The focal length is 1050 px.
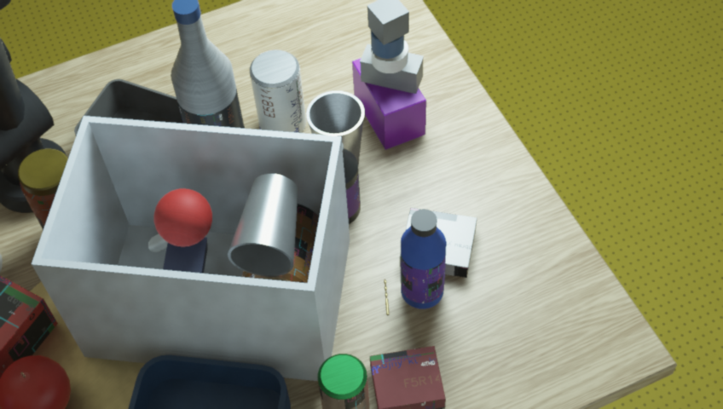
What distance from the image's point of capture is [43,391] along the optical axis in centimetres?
118.9

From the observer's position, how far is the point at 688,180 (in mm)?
2525

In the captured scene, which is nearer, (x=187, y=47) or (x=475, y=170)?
(x=187, y=47)

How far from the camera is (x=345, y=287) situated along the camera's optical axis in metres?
1.329

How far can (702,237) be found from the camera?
2433 mm

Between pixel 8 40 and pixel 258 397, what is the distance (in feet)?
6.369

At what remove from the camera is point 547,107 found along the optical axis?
8.742ft

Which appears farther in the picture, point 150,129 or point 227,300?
point 150,129

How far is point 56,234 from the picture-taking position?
1.145 meters

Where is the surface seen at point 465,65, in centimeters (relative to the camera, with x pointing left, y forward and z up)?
(-15.0, 153.0, 20.2)

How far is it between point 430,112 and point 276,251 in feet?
1.275

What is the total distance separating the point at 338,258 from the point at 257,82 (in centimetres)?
27.2

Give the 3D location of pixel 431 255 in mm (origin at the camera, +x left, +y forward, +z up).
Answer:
(-81, 1212, -58)

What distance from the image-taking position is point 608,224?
246.2 centimetres

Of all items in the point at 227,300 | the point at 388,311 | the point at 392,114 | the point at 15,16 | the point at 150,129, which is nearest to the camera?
the point at 227,300

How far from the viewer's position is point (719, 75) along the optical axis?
270.4cm

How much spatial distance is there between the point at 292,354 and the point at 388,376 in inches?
4.57

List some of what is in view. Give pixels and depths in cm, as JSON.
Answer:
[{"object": "can", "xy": [278, 92], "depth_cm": 137.2}, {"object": "ball", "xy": [182, 217], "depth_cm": 118.4}]
